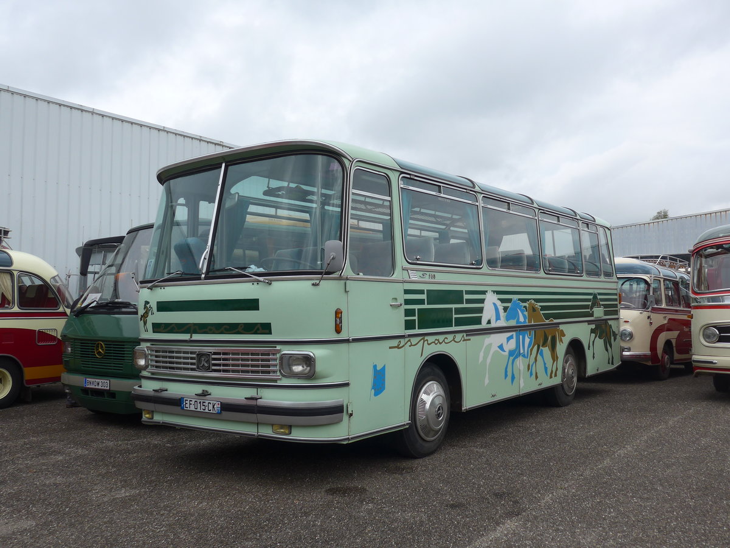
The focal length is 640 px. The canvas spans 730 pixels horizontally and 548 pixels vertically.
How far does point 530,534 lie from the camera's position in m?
4.24

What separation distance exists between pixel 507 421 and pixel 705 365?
3.52 meters

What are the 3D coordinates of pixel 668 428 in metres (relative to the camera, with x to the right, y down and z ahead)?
(3.60, 1.83, 7.63)

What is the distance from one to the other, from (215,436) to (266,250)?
117 inches

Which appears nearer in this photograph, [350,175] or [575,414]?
[350,175]

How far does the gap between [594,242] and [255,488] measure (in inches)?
304

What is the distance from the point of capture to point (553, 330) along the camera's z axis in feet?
29.2

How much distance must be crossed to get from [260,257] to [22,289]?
19.6 feet

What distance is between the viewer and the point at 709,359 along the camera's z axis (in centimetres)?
956

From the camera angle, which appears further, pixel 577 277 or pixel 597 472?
pixel 577 277

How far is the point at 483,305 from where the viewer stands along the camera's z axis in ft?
23.9

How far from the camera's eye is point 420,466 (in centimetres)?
594

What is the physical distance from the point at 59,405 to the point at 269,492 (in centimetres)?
592

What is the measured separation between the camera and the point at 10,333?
932cm

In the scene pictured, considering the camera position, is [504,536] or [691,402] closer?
[504,536]

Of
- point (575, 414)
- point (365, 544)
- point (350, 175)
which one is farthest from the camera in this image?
point (575, 414)

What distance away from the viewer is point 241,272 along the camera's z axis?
5410mm

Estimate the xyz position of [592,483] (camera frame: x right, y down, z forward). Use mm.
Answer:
(1901, 1753, 5375)

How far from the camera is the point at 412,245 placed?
6.21 m

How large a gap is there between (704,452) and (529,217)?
12.0 feet

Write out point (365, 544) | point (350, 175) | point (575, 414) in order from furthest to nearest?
point (575, 414) > point (350, 175) > point (365, 544)

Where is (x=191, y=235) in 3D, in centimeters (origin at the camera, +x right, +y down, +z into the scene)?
(-164, -37, 607)

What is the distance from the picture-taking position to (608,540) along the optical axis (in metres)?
4.16
